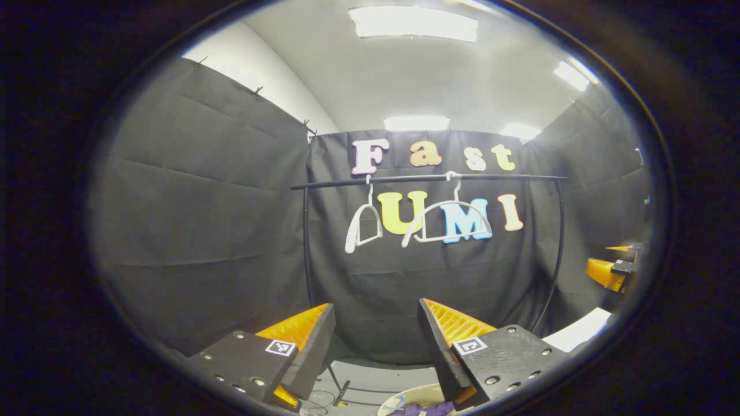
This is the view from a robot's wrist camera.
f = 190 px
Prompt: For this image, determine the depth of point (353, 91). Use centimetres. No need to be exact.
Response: 217 centimetres

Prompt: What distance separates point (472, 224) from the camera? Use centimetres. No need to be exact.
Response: 107 centimetres

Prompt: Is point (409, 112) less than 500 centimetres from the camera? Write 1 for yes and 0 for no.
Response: 1

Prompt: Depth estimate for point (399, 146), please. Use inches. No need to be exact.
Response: 53 inches

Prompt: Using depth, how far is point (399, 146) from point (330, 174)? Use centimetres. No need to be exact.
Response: 58 centimetres

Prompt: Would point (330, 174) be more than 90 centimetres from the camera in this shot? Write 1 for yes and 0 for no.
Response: 1

